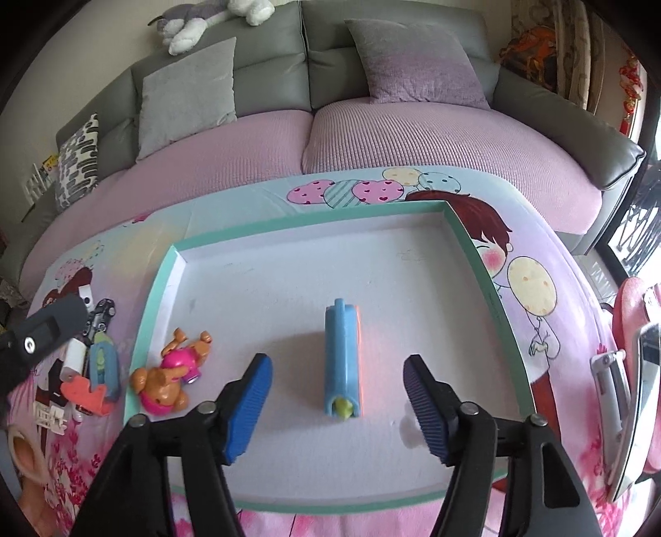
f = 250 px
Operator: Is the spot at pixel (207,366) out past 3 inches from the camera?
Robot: Yes.
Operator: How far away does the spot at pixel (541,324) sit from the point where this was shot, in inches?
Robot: 6.3 inches from the camera.
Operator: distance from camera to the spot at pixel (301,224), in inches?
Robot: 9.2 inches or so.
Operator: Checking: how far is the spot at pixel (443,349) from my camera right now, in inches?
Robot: That's 6.7 inches.
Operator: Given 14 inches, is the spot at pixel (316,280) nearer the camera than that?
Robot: Yes.
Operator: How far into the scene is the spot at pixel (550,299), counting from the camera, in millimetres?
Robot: 171 millimetres.
